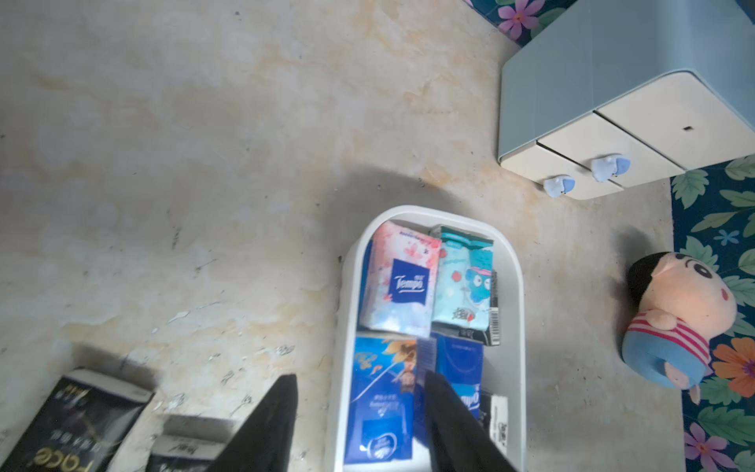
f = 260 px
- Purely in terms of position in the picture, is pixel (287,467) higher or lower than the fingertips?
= lower
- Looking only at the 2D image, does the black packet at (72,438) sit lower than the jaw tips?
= yes
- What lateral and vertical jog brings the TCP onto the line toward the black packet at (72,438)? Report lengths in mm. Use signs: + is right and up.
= (-165, -73)
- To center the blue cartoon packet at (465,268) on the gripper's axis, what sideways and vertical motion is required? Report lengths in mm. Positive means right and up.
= (82, -31)
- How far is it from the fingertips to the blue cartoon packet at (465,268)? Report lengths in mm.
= 148
